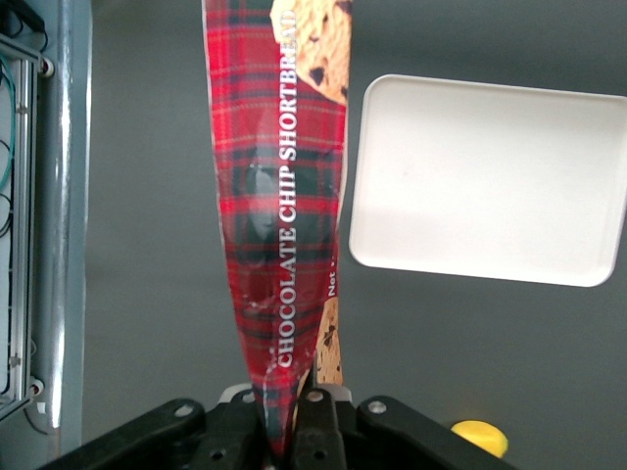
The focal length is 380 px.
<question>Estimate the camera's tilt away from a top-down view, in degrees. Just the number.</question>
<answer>6</answer>
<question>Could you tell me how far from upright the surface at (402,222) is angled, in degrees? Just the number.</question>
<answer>90</answer>
